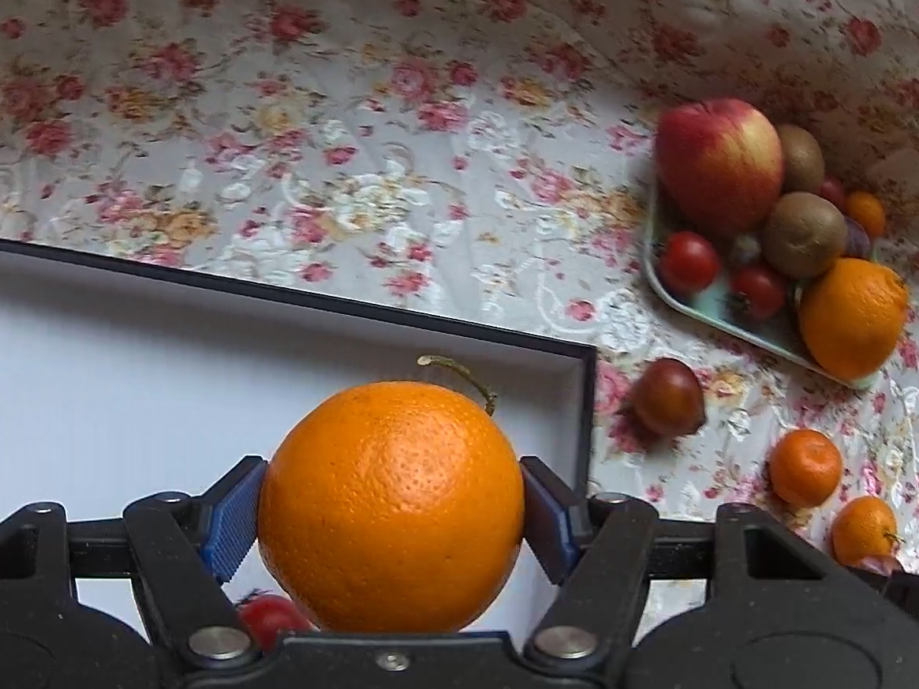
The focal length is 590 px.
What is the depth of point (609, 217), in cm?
30.8
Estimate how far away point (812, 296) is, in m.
0.261
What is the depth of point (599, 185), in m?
0.315
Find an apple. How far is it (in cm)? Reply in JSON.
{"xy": [715, 153], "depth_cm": 25.1}
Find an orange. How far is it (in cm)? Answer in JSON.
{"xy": [391, 502], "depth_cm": 10.9}
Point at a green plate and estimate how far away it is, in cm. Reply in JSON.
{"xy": [777, 335], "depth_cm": 28.4}
